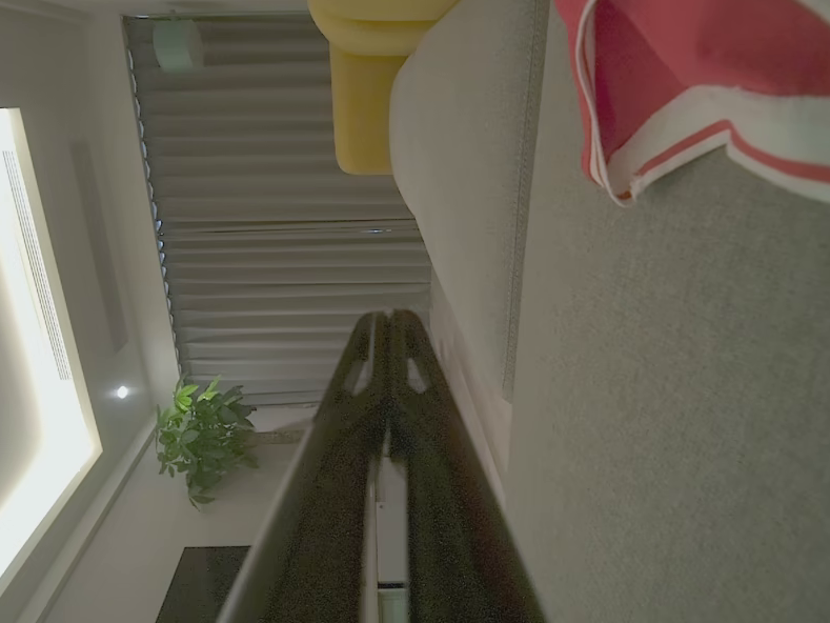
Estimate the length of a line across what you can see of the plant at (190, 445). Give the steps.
Actual size ~ 68.1 cm
Edges: (161, 468), (245, 404)
Size in the image = sqrt((245 - 161)**2 + (468 - 404)**2) = 106 px
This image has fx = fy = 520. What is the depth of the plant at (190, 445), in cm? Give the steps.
Depth = focal length * actual size / size in the image = 520 * 68.1 / 106 = 334.1 cm
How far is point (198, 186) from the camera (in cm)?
363.3
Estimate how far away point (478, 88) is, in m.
0.64
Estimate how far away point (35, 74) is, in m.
2.70
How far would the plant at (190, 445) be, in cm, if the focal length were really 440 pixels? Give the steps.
Depth = focal length * actual size / size in the image = 440 * 68.1 / 106 = 282.7 cm
